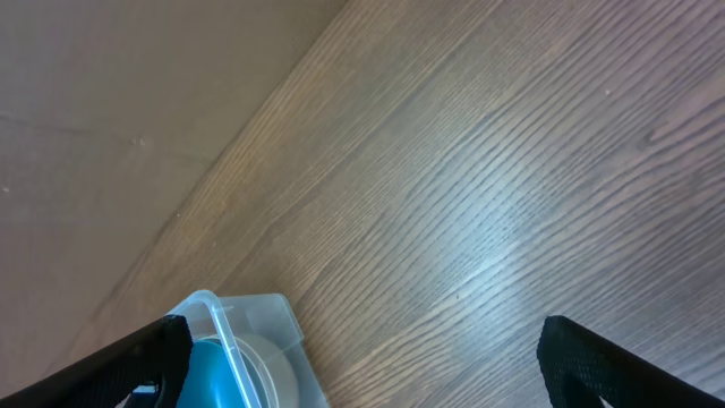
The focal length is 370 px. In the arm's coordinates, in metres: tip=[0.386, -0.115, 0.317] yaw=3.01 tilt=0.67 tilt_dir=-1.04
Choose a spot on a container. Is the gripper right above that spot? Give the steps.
Container: at (250, 324)
Going straight down, the gripper lands at: (495, 258)
Offset right in the image ≈ -0.290 m
Offset up in the image ≈ -0.090 m
Image right, in the arm's axes = (cos(yaw), sin(yaw)) = (cos(3.01), sin(3.01)) = (-0.991, 0.131)
Image up, in the arm's axes = (-sin(yaw), cos(yaw)) = (-0.131, -0.991)
Move = offset right × image right + offset up × image up = -0.290 × (-0.991, 0.131) + (-0.090) × (-0.131, -0.991) = (0.299, 0.051) m
Goal = tip + move = (0.386, -0.115) + (0.299, 0.051) = (0.685, -0.064) m
Length of the move = √(0.299² + 0.051²) = 0.303 m
Lined up (within 0.02 m)? 0.303 ≥ 0.02, so no
